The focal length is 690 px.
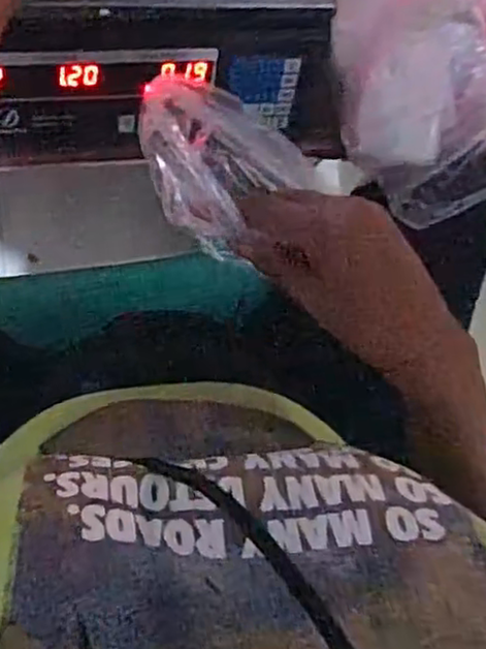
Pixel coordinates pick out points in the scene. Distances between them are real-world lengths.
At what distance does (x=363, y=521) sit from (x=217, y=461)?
0.214 ft

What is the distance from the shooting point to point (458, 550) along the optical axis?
11.24 inches

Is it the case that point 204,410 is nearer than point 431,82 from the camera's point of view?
Yes

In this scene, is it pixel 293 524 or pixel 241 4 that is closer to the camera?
pixel 293 524

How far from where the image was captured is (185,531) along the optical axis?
0.28 m

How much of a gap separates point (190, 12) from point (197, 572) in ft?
1.34

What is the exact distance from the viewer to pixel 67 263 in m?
0.99

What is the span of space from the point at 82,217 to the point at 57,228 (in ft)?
0.13

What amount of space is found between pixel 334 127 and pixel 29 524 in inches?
18.35

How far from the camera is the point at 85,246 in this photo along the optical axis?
98.4 cm

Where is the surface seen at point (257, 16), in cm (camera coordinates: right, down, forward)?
(0.9, -23.1, 51.7)

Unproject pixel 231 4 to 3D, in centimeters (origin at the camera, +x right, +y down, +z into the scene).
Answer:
(-1.0, -23.7, 50.8)

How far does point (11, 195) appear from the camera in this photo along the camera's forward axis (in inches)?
37.75

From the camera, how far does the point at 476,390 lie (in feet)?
1.34

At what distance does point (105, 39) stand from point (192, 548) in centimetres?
39.3

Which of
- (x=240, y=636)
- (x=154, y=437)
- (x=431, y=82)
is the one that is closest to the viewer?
(x=240, y=636)

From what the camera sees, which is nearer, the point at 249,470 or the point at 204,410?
the point at 249,470

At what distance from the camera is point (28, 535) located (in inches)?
10.07

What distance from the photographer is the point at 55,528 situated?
0.26 m

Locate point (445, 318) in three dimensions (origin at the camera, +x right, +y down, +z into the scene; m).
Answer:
(0.110, -0.004, 0.403)

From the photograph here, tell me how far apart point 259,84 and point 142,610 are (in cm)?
43.7

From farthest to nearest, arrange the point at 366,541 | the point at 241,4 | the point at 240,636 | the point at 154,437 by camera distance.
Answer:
the point at 241,4, the point at 154,437, the point at 366,541, the point at 240,636

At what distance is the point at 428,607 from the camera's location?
0.27 meters
